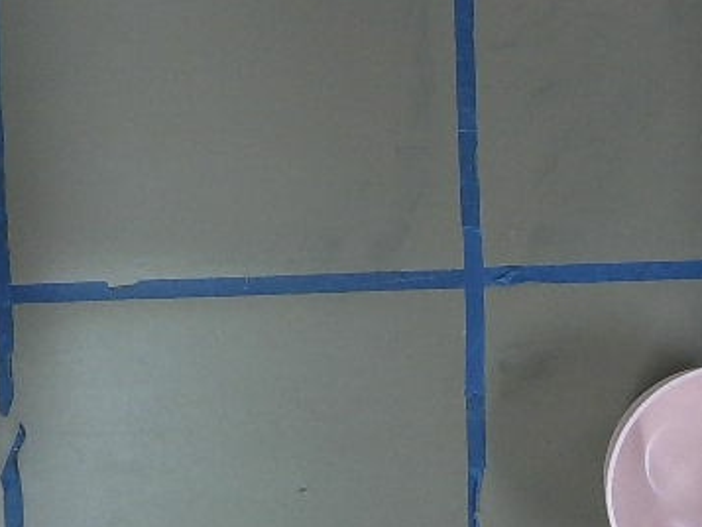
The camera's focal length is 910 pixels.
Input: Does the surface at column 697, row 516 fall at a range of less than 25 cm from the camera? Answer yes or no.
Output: no
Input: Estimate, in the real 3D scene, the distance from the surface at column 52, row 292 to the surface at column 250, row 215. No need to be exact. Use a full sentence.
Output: The direct distance between the surface at column 52, row 292 and the surface at column 250, row 215 works out to 11 cm.
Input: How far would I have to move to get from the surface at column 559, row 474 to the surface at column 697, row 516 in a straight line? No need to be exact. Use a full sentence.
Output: The distance from the surface at column 559, row 474 to the surface at column 697, row 516 is 8 cm.
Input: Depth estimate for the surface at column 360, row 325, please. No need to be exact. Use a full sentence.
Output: The surface at column 360, row 325 lies at roughly 47 cm from the camera.
